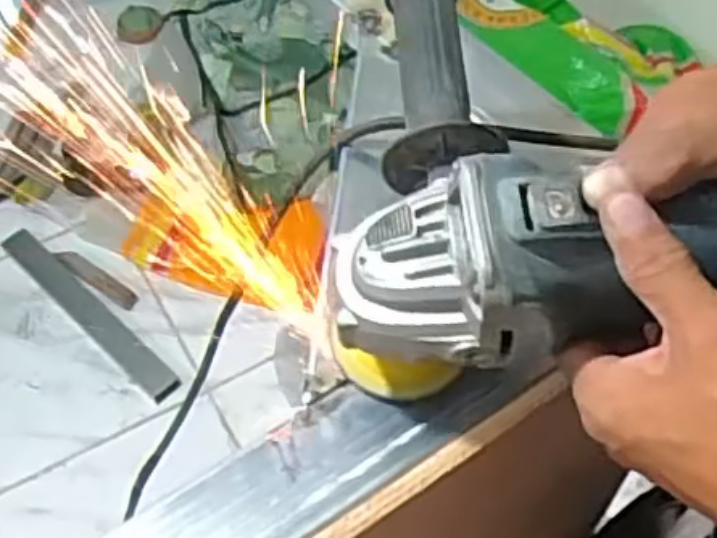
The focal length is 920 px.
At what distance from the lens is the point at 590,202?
0.340 metres

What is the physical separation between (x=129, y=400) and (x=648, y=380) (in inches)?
42.12

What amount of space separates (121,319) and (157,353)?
83 mm

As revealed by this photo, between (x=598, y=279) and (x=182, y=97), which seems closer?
(x=598, y=279)

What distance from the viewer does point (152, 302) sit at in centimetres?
140.5

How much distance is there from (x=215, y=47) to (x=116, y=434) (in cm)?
66.0

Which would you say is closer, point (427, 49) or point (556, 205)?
point (556, 205)

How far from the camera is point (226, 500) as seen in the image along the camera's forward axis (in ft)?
1.271

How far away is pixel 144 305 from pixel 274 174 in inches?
11.85

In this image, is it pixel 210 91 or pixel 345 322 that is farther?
pixel 210 91

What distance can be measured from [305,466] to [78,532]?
3.040 feet

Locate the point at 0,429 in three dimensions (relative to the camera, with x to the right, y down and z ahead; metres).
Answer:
(-0.503, 0.225, 1.269)

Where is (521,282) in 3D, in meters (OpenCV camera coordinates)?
(0.058, 0.005, 0.332)

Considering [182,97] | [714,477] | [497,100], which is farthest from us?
[182,97]

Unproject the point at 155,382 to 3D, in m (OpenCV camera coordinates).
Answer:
(-0.292, 0.163, 1.308)

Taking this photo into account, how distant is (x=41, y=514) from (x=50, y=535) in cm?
3.3

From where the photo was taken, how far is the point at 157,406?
4.236ft

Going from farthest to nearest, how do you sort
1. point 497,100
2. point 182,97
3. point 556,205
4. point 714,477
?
point 182,97
point 497,100
point 556,205
point 714,477

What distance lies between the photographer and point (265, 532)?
0.378 meters

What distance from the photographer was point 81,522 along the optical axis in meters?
1.216

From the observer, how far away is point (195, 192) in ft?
4.792

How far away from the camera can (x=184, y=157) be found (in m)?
1.477

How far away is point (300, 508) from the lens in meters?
0.384
